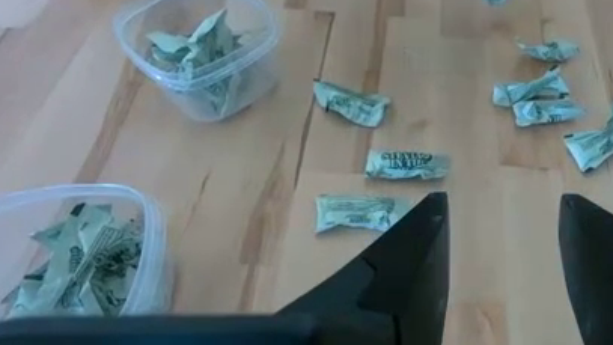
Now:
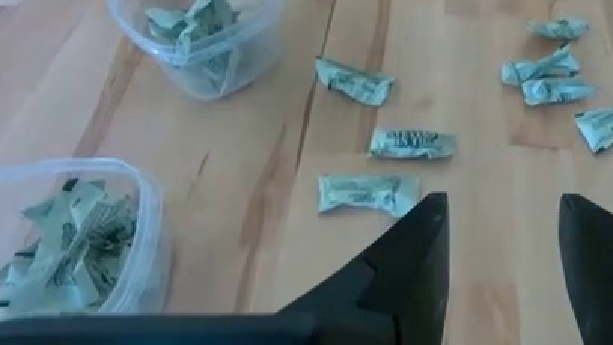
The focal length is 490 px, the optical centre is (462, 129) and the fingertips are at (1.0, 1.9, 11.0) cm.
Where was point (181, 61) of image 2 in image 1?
[183, 86]
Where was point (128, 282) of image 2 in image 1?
[135, 303]
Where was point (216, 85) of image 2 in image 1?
[216, 107]
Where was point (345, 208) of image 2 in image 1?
[342, 229]
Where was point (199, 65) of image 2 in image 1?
[201, 90]
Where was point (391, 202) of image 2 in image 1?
[385, 223]
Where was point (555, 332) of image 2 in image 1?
out of view
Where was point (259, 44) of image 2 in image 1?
[259, 68]
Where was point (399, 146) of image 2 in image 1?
[394, 168]
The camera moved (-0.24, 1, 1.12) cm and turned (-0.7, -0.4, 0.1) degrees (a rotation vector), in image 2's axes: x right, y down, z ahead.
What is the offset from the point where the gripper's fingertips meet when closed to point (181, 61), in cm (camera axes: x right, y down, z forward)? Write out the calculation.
In image 1: (183, 86)
Lens distortion: small
Corrected for the turn = (183, 86) rotated by (0.7, 0.4, -0.1) degrees = (187, 81)
Parallax in y = 81 − 61 = 20 px
Pixels from centre = 81 − 129 = -48 px
Depth = (focal length × move down − pixels from centre × move ahead) ÷ parallax = (490 × 1 − (-48) × 1.12) ÷ 20 = (490 − (-53.76)) ÷ 20 = 543.76 ÷ 20 = 27.2 cm
Right of the camera ≈ -15.8 cm
Down from the camera ≈ -3.8 cm
From the fingertips = (right, down, depth) − fingertips = (-15.8, -3.8, 27.2) − (1.0, 1.9, 11.0) = (-16.8, -5.7, 16.2) cm
If I closed now, would that point be between the fingertips? no
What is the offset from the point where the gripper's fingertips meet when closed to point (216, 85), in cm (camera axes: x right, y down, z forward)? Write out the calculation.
In image 1: (216, 107)
Lens distortion: small
Corrected for the turn = (216, 107) rotated by (0.7, 0.4, -0.1) degrees = (220, 102)
Parallax in y = 102 − 85 = 17 px
Pixels from centre = 102 − 129 = -27 px
Depth = (focal length × move down − pixels from centre × move ahead) ÷ parallax = (490 × 1 − (-27) × 1.12) ÷ 17 = (490 − (-30.24)) ÷ 17 = 520.24 ÷ 17 = 30.6 cm
Right of the camera = (x − centre x) × depth ÷ focal length = (216 − 462) × 30.6 ÷ 490 = -15.4 cm
Down from the camera = (y − centre y) × depth ÷ focal length = (85 − 129) × 30.6 ÷ 490 = -2.7 cm
From the fingertips = (right, down, depth) − fingertips = (-15.4, -2.7, 30.6) − (1.0, 1.9, 11.0) = (-16.4, -4.6, 19.6) cm
If I closed now, would that point be between the fingertips? no
